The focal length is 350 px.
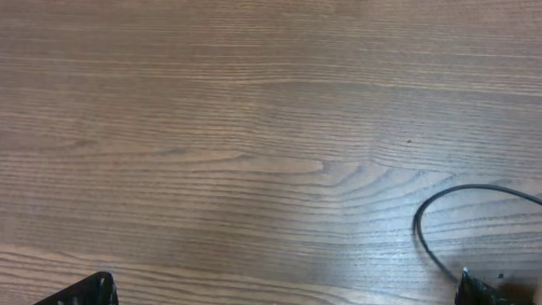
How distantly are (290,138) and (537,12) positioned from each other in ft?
1.008

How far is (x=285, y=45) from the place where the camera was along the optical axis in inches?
15.81

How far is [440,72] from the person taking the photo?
37.0 cm

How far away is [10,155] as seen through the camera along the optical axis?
407mm

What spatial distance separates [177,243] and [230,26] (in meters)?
0.250

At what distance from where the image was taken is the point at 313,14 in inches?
16.06

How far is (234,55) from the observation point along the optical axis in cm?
40.6

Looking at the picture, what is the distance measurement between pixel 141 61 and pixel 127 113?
64 millimetres

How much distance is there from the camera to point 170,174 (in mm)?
378

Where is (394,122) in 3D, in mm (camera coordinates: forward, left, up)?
(362, -130, 31)

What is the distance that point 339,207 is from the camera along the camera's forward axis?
1.134 ft

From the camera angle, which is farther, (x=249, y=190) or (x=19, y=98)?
(x=19, y=98)

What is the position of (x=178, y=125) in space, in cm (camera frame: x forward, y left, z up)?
(39.2, 10.1, 2.9)

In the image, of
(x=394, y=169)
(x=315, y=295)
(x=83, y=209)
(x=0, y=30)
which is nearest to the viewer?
(x=315, y=295)

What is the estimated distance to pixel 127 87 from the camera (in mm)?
412

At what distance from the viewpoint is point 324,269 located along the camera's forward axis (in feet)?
1.088

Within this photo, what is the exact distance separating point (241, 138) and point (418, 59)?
21.0 cm

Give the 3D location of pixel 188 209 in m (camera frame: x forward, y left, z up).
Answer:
(0.365, 0.085, -0.059)

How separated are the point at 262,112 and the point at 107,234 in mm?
206

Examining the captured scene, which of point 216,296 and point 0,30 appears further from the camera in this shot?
point 0,30

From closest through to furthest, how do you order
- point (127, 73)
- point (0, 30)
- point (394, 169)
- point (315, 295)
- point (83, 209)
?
point (315, 295), point (394, 169), point (83, 209), point (127, 73), point (0, 30)

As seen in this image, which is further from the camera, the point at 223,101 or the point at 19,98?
the point at 19,98

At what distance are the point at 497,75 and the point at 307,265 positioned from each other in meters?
0.282
